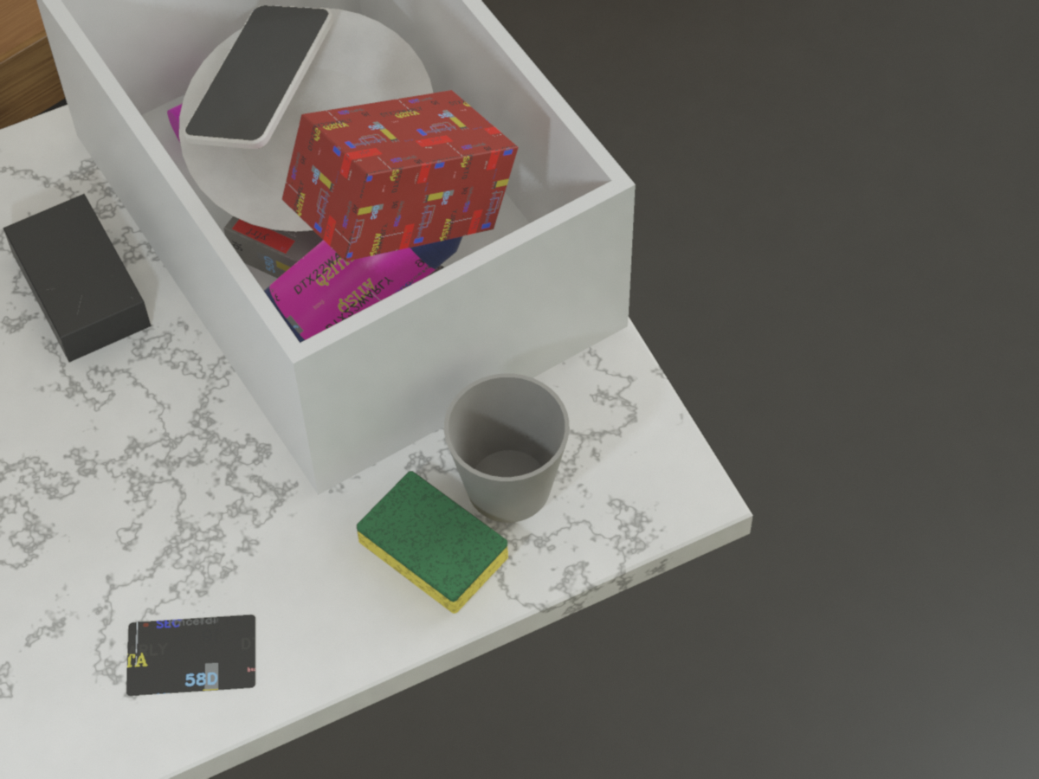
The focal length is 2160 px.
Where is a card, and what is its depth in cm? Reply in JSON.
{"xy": [191, 655], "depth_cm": 144.0}
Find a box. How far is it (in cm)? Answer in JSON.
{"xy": [77, 277], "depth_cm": 156.5}
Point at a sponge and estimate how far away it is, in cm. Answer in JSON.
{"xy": [432, 541], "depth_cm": 145.7}
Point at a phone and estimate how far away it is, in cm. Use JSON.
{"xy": [259, 77], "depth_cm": 157.3}
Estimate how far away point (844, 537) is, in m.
2.471
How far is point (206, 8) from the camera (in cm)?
163.5
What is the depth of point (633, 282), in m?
2.662
